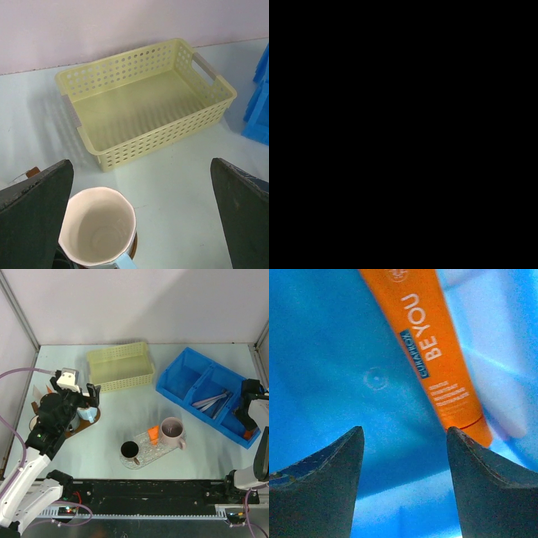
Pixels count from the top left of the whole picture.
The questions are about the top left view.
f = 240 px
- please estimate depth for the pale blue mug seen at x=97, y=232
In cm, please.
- 34.8 centimeters
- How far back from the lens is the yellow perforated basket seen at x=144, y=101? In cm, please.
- 54.5 centimeters
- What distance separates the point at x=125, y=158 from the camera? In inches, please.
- 16.9 inches
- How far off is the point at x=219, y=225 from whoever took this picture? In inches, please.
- 15.3 inches
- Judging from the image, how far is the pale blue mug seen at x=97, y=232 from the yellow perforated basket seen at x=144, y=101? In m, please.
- 0.301 meters
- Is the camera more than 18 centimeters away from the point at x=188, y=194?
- yep
